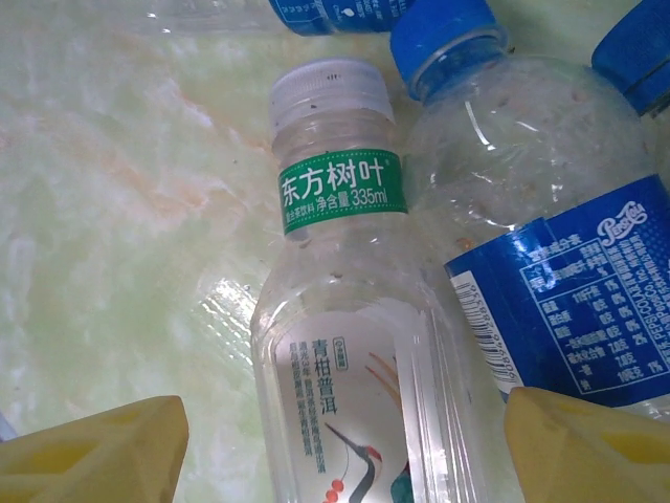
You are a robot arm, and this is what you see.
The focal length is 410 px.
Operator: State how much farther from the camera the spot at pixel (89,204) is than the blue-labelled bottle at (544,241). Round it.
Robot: Around 0.11 m, I think.
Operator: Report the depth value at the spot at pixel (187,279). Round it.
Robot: The spot at pixel (187,279) sits about 0.18 m away.
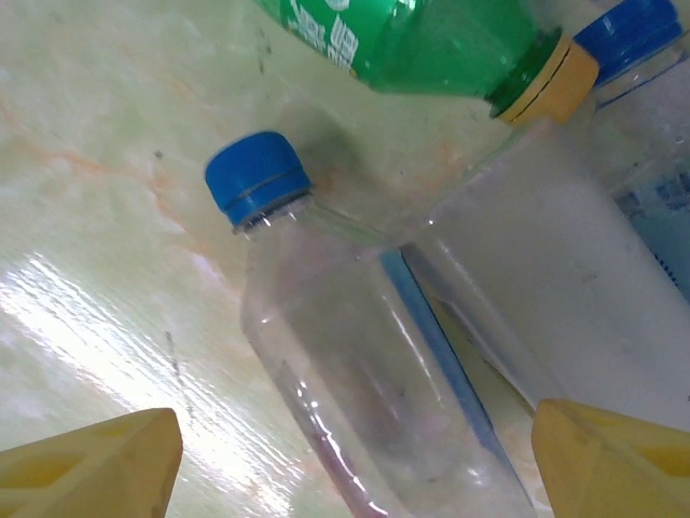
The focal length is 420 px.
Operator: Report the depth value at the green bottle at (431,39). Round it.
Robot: The green bottle at (431,39) sits about 0.12 m away.
